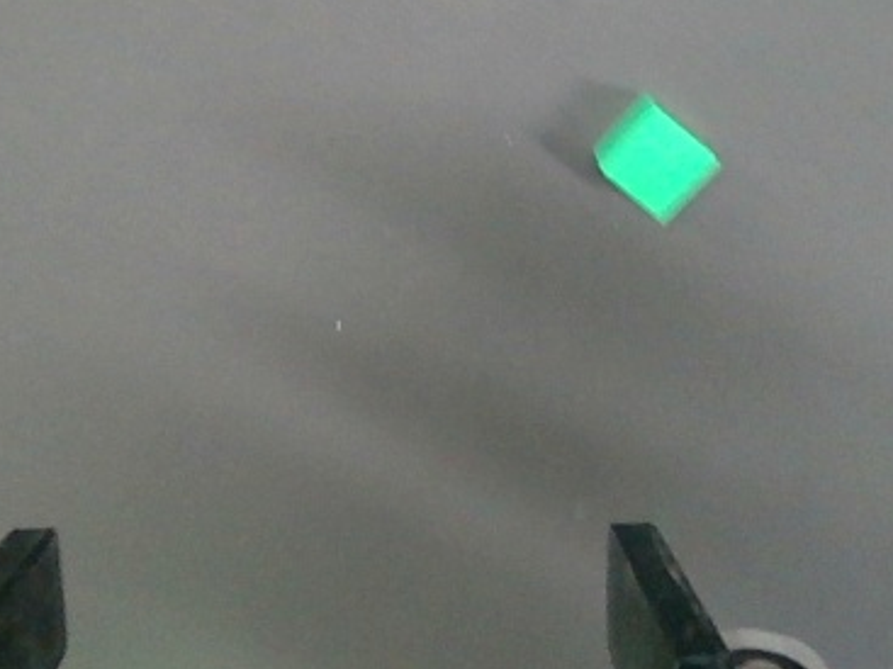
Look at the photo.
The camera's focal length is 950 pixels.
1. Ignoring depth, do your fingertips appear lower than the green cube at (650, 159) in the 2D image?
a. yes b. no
a.
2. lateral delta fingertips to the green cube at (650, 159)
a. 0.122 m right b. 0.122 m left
a.
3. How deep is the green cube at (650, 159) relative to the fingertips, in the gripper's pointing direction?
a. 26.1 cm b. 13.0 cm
a.
